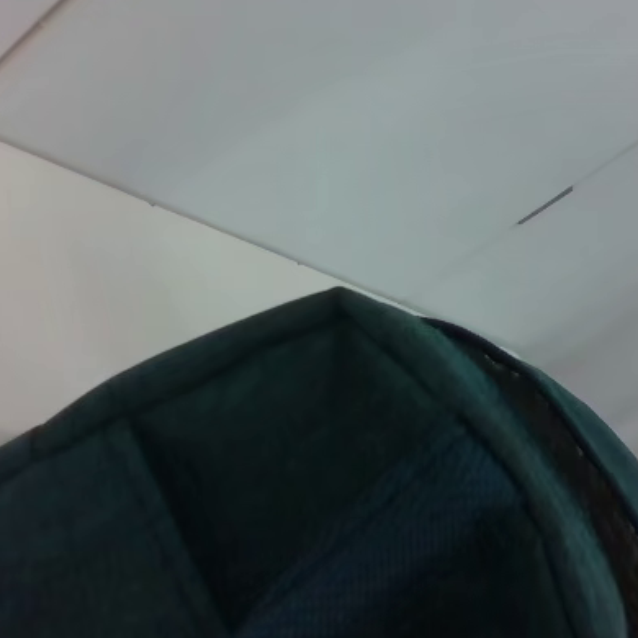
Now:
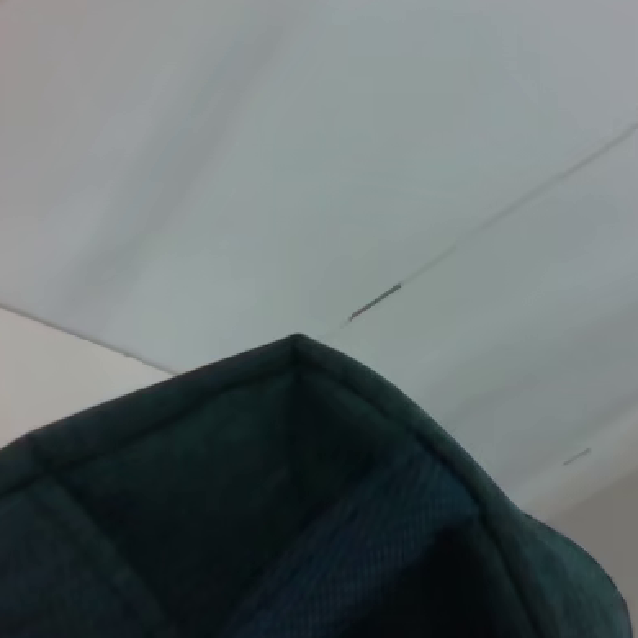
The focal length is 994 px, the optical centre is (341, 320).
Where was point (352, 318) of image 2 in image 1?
[523, 221]
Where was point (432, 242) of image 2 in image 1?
[611, 140]
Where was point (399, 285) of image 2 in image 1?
[573, 187]
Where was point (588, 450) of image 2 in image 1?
out of view
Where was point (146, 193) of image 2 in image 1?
[320, 96]
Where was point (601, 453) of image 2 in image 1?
out of view
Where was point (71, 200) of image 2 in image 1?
[248, 105]
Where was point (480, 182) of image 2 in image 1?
out of view
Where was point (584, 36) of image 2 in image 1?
out of view
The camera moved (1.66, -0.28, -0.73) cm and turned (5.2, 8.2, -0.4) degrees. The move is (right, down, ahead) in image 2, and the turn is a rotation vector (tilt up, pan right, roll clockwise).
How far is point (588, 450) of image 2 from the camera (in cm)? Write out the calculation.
In image 1: out of view, so can't triangulate
Depth by eye ≈ 139.3 cm
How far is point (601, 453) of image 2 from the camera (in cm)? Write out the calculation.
In image 1: out of view, so can't triangulate
Depth by eye ≈ 144.3 cm
